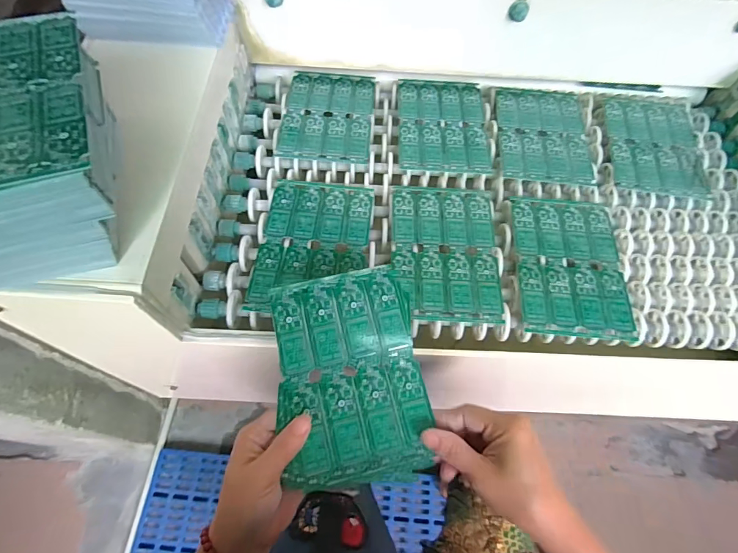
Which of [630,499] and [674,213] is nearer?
[674,213]

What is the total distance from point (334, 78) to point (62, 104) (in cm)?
39.6

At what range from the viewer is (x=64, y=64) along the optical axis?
299 mm

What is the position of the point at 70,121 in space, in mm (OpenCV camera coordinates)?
(-198, -103, 272)

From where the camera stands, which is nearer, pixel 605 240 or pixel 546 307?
pixel 546 307

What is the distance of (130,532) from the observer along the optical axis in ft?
3.832

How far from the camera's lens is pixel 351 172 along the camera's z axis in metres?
0.529

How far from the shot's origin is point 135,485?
122.7 cm

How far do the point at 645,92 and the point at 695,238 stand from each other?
26.1 cm

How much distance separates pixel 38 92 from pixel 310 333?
0.266 metres

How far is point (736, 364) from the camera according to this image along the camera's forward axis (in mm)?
685

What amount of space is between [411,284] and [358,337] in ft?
0.325

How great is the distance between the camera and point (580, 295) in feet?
1.469

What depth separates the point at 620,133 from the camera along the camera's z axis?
57.0 centimetres

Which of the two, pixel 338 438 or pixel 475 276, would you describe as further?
pixel 475 276

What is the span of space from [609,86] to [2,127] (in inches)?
28.53

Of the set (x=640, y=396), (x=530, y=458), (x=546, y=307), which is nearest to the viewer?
(x=530, y=458)

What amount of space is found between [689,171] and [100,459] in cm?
158.2

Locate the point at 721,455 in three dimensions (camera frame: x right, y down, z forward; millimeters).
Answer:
(1131, 573, 1315)

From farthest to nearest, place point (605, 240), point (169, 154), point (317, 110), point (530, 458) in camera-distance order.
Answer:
point (317, 110) > point (605, 240) > point (169, 154) > point (530, 458)

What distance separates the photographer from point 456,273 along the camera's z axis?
45.1 centimetres

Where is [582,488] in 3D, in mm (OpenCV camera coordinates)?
(689, 686, 1325)

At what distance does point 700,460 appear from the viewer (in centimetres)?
128.6
